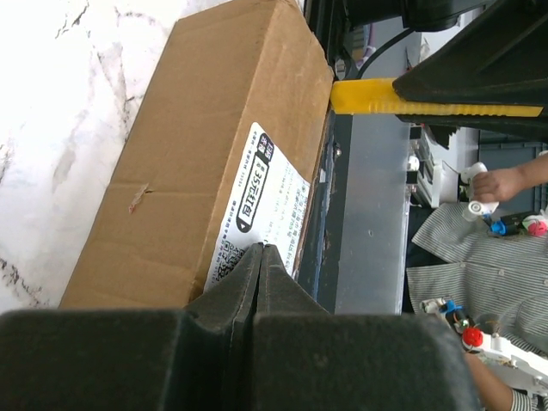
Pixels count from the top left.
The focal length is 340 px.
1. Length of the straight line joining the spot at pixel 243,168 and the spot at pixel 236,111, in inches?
0.9 inches
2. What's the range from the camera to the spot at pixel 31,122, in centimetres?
13.5 centimetres
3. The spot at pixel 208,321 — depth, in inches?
2.8 inches
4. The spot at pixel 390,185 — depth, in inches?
26.0 inches
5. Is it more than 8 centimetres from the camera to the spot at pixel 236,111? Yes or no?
yes
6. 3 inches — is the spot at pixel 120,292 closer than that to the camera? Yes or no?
no
